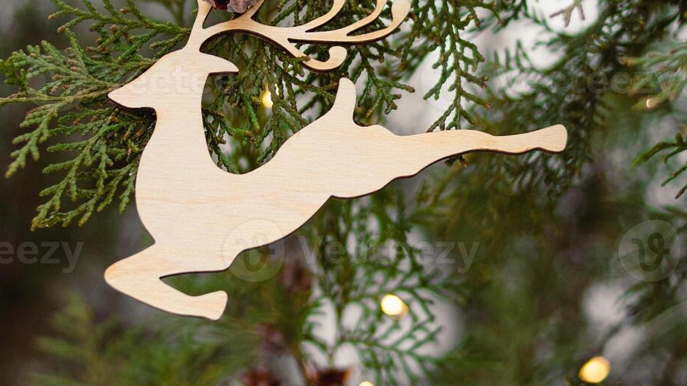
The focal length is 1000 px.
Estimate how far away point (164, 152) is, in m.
0.209
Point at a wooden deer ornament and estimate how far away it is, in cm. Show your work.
Pixel: (295, 172)
Edge pixels: (104, 274), (409, 5)
Span in the image = sqrt((409 - 104)**2 + (274 - 5)**2) = 407 px
Real span ~ 8.4 cm
Distance from the camera = focal length * real span / span in the image = 1000 * 8.4 / 407 = 20.6 cm
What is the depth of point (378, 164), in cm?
20.9
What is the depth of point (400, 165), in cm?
20.9
